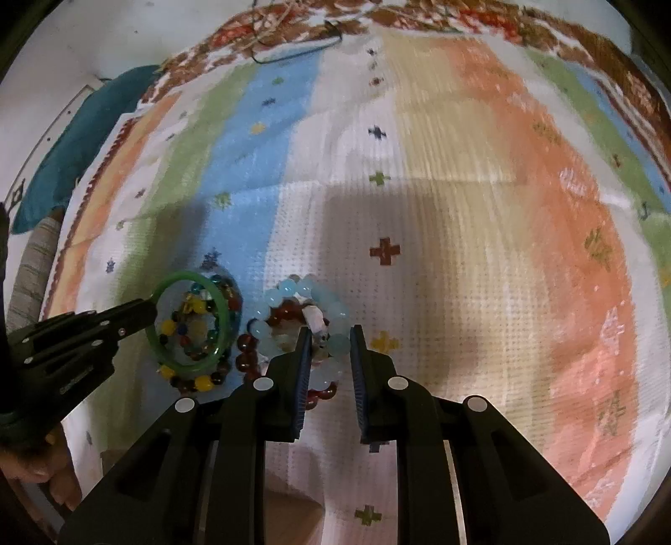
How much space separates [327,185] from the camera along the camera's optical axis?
19.4 cm

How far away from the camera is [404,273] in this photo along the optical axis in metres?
0.155

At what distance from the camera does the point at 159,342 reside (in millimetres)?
174

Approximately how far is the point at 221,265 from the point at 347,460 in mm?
167

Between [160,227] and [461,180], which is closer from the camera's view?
[461,180]

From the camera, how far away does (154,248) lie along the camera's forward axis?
22.4cm

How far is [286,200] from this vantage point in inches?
7.81

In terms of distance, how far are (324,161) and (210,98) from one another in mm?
325

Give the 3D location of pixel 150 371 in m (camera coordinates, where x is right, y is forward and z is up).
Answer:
(-0.160, 0.170, -0.084)

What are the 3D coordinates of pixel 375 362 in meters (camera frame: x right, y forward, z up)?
(0.015, 0.092, -0.033)

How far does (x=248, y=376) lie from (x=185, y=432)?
0.352 ft

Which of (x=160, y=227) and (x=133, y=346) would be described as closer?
(x=133, y=346)

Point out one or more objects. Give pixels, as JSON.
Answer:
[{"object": "pale blue bracelet", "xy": [336, 312]}, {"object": "teal cushion", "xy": [72, 168]}]

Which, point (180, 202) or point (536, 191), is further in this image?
point (180, 202)

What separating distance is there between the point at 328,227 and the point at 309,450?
14.8 cm

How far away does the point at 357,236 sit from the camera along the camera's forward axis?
172 millimetres

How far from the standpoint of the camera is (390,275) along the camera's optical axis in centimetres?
15.7

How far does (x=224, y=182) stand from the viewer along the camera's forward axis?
0.229 metres
